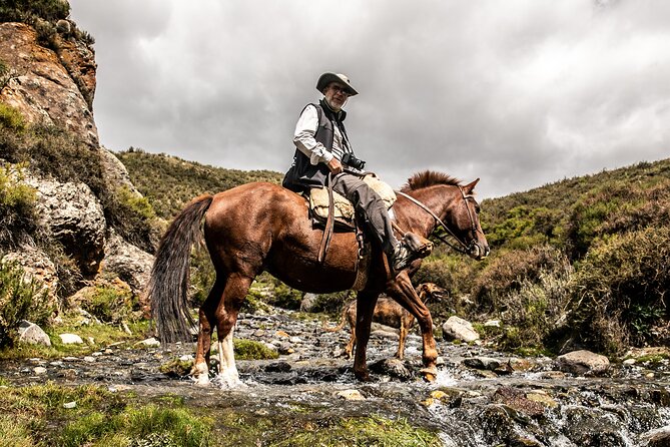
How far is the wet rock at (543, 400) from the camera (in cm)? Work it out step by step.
Endpoints: (526, 392), (557, 404)
Real size ≈ 41.0 cm
Size in the image = √((557 - 526)² + (404 - 392)²) = 33 px
Focal length ≈ 450 px
Distance = focal length · real size / size in the image = 450 · 41.0 / 33 = 559.1 cm
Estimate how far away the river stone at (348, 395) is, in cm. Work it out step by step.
Endpoints: (334, 395), (363, 395)
Real size ≈ 34.6 cm
Size in the image = 363 - 334 = 29 px
Distance = focal length · real size / size in the image = 450 · 34.6 / 29 = 536.9 cm
